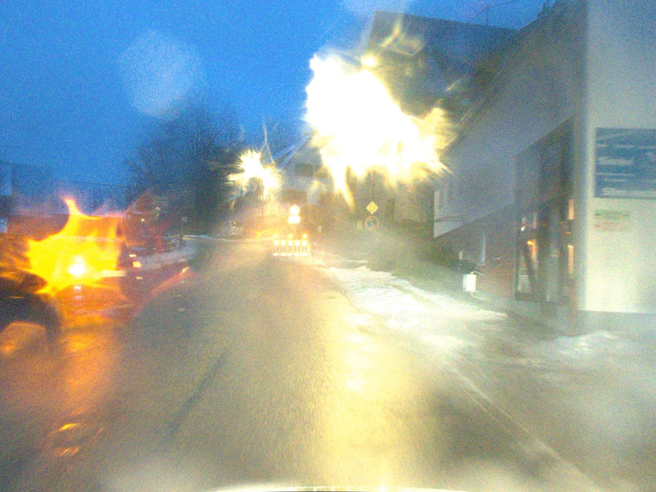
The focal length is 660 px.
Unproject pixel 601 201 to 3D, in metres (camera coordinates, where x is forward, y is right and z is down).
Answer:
(10.29, 4.21, -0.66)

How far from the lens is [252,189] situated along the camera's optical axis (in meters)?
38.3

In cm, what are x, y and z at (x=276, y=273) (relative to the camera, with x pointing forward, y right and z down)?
(3811, -299, 149)

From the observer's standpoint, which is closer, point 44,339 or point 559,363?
point 559,363

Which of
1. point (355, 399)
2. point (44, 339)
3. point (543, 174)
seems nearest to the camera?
point (355, 399)

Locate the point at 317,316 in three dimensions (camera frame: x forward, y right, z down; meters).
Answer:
(13.16, -0.21, 1.33)

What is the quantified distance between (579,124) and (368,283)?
36.5 ft

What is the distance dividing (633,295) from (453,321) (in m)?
3.01

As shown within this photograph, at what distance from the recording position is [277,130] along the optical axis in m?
37.9

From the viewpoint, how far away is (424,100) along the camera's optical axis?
32013 millimetres

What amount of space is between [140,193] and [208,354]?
5650 cm

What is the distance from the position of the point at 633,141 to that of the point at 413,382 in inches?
222

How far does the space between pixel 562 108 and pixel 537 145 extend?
156cm

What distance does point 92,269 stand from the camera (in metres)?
11.6

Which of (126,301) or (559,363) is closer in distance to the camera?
(559,363)

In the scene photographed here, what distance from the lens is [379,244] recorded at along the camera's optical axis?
26.6 metres

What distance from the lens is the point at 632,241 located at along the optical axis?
10.2 meters

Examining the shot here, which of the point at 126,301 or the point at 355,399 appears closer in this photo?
the point at 355,399

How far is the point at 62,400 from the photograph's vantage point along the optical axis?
6339 mm

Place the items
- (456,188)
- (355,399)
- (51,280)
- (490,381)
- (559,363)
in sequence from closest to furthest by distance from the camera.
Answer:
1. (355,399)
2. (490,381)
3. (559,363)
4. (51,280)
5. (456,188)

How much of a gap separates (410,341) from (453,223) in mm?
13364

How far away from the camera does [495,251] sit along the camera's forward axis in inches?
658

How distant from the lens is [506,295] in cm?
1569
